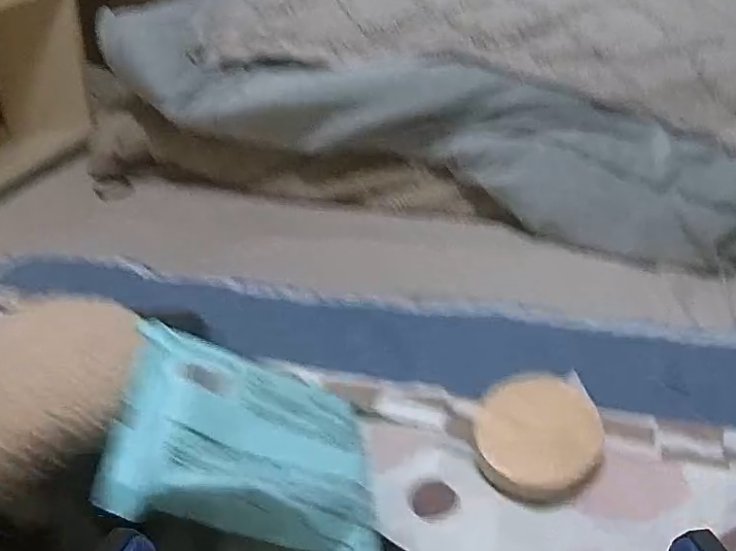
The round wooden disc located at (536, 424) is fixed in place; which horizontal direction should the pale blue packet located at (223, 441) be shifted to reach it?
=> right
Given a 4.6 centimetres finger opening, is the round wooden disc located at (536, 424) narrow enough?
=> no
